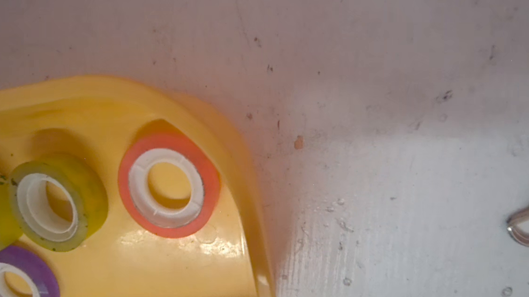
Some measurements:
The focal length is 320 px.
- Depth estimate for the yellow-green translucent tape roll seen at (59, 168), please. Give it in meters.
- 0.159 meters
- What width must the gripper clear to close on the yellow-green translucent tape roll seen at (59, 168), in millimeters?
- 49 millimeters
